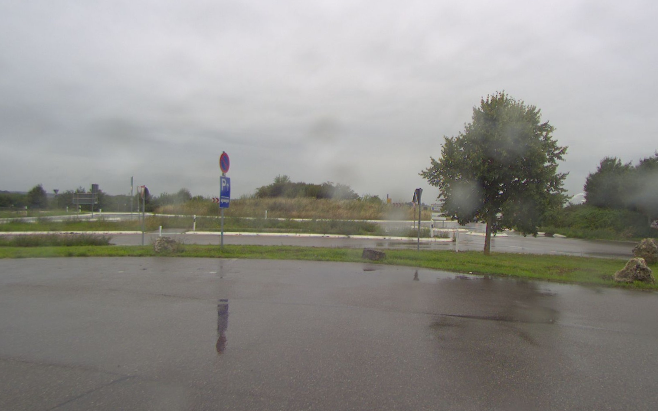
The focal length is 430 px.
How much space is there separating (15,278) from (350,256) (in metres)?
7.38

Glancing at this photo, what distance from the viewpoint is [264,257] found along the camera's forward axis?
11331 millimetres

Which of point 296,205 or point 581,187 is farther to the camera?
point 296,205

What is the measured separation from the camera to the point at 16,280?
7.33m

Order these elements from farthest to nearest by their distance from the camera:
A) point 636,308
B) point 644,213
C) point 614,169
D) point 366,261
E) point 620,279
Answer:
point 614,169 > point 644,213 > point 366,261 > point 620,279 > point 636,308

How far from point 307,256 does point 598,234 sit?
2928 cm

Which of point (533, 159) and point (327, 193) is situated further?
point (327, 193)

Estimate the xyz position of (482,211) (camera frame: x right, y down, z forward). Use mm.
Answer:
(5890, 213, 16412)

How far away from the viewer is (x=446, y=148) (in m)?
15.5

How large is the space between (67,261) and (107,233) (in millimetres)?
15701

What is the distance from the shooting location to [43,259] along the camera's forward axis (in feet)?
32.2

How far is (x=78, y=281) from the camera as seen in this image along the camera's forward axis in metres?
7.35

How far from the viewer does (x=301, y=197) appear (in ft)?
195

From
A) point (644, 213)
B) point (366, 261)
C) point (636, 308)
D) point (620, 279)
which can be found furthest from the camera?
point (644, 213)

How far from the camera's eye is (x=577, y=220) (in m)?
38.0

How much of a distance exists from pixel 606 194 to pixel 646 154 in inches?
225

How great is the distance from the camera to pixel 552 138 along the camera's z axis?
15.0 meters

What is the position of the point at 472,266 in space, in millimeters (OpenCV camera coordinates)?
(3514, 1453, 10444)

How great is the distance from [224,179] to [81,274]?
5282mm

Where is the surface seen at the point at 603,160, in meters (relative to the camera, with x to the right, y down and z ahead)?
(25.51, -4.04, 39.59)

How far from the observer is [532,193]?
13915mm

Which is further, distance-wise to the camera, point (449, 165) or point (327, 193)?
point (327, 193)

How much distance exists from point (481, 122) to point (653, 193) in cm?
2512
